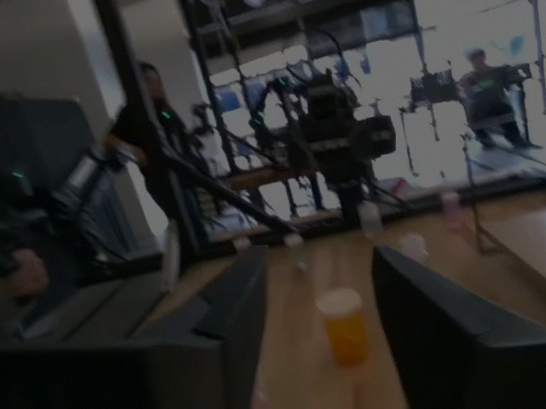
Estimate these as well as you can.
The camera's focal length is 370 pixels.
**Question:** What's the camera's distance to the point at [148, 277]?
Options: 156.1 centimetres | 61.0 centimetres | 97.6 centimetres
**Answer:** 61.0 centimetres

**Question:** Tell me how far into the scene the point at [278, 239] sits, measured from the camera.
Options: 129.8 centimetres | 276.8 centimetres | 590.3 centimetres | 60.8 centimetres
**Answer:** 60.8 centimetres

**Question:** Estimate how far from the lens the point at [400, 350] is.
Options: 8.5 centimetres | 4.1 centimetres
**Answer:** 8.5 centimetres

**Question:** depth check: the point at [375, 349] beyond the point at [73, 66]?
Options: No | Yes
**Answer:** No

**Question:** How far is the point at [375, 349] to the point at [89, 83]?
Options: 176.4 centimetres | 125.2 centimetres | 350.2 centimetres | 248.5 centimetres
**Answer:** 350.2 centimetres

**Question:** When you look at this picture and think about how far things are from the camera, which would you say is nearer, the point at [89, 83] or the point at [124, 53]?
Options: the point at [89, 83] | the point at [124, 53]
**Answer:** the point at [124, 53]

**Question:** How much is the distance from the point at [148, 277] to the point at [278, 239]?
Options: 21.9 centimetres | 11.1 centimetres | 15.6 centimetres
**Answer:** 21.9 centimetres

